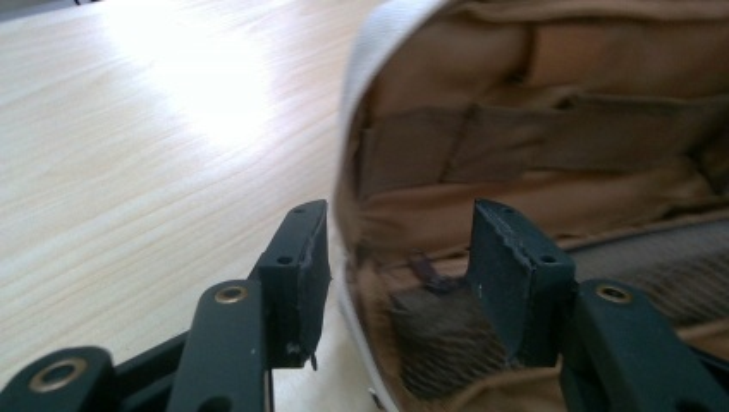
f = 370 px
What's the camera's distance to the surface at (x=434, y=363)? In cm, please. Return JSON.
Answer: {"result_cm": 11.9}
What's the camera's distance to the surface at (x=410, y=215)? In cm, please. Return JSON.
Answer: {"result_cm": 17.2}
What's the camera's distance to the surface at (x=428, y=273)? In cm, please. Return JSON.
Answer: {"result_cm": 15.5}
What's the camera's distance to the surface at (x=239, y=170)? In cm, please. Return JSON.
Answer: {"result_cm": 20.9}
What's the camera's distance to the surface at (x=277, y=206)? In cm, please. Return JSON.
Answer: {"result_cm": 19.6}
What's the camera's distance to the surface at (x=35, y=356)? In cm, please. Return JSON.
Answer: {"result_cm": 14.4}
For this image, determine the depth of the surface at (x=229, y=134). In cm, please. Return JSON.
Answer: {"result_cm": 22.6}
What is the Euclidean distance between the surface at (x=277, y=206) and the surface at (x=428, y=273)? In cm, please. Return JSON.
Answer: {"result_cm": 8.8}
